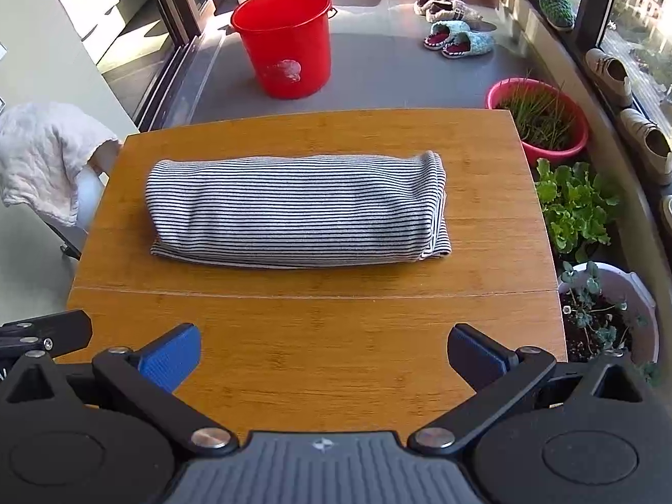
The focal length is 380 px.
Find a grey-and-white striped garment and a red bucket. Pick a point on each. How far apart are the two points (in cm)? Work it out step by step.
Grey-and-white striped garment: pixel (311, 211), depth ≈ 37.7 cm
Red bucket: pixel (266, 21), depth ≈ 121.9 cm
Difference across the image ≈ 79.1 cm
Depth difference = 121.9 − 37.7 = 84.2 cm
Distance = √(difference across the image² + depth difference²) = √(79.1² + 84.2²) = 115.5 cm
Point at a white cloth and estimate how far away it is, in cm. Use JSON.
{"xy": [39, 147], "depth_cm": 39.2}
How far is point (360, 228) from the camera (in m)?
0.36
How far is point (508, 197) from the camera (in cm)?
41.2
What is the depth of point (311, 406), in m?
0.34
